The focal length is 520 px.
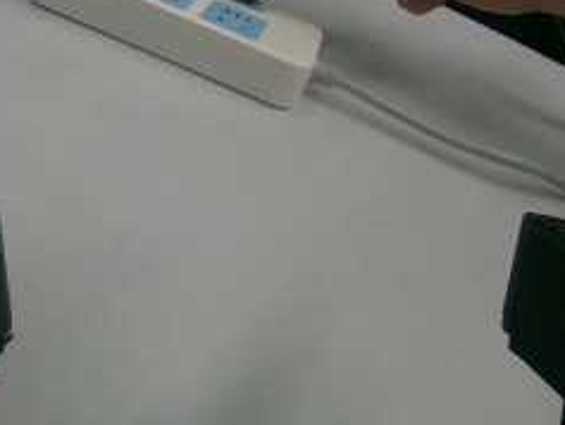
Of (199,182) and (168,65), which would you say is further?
(168,65)

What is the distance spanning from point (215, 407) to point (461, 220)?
177mm

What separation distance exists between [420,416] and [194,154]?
0.457 feet

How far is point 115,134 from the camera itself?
22.4cm

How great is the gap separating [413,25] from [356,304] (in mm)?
347

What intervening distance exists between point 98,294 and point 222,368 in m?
0.047

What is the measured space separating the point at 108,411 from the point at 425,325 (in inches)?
5.15

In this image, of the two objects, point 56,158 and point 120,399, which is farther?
point 56,158

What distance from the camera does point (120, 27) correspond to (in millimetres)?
272

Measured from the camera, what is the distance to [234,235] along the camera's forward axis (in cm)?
21.0

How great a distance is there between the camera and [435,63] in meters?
0.430

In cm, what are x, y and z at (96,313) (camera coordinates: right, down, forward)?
(-6.0, 3.3, 16.1)

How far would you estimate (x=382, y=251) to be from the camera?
0.241 metres

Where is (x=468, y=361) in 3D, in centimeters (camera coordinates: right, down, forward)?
(7.1, 5.8, 21.5)

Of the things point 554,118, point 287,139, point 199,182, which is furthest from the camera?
point 554,118

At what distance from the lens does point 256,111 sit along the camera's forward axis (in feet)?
0.922

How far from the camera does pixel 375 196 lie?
26.8 cm

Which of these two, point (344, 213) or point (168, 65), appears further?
point (168, 65)

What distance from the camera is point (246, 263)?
0.202 metres

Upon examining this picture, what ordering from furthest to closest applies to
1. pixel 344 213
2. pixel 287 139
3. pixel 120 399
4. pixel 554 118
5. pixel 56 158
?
1. pixel 554 118
2. pixel 287 139
3. pixel 344 213
4. pixel 56 158
5. pixel 120 399

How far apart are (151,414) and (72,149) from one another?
0.115m

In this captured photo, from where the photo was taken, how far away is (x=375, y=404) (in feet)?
0.599

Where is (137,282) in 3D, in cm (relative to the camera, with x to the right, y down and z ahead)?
(-5.1, 2.5, 17.6)
